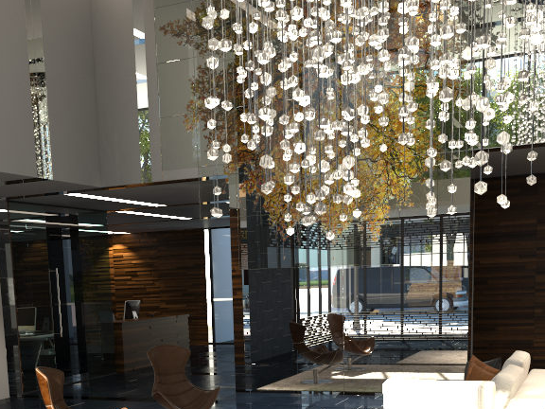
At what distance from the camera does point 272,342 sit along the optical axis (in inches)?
390

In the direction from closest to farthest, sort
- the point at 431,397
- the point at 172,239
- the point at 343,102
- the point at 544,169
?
the point at 431,397 < the point at 343,102 < the point at 544,169 < the point at 172,239

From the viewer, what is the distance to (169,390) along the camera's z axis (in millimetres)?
8045

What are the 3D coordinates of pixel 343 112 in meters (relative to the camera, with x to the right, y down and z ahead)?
(0.25, -0.31, 3.17)

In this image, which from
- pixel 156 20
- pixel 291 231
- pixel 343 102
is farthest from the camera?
pixel 156 20

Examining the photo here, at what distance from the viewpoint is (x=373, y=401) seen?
30.9 ft

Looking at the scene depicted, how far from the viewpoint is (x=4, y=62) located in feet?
30.6

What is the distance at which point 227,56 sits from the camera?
934cm

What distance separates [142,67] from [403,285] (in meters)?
4.23

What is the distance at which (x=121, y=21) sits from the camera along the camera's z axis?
35.8 feet

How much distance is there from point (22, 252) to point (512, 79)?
22.8 feet

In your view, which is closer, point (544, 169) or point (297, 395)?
point (297, 395)

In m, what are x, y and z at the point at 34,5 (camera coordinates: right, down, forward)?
(-2.71, -2.18, 9.97)

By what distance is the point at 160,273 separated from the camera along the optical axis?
20420mm

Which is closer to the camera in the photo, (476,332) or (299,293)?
(299,293)

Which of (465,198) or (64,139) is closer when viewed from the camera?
(465,198)

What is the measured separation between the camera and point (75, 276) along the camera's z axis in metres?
13.2

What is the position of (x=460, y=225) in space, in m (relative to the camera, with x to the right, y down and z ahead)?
(2.02, 0.25, 9.25)

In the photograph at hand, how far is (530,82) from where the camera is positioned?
913 cm

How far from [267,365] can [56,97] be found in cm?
405

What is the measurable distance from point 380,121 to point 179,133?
6243 millimetres

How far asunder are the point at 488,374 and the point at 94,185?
236 inches

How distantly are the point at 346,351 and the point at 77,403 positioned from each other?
12.1ft
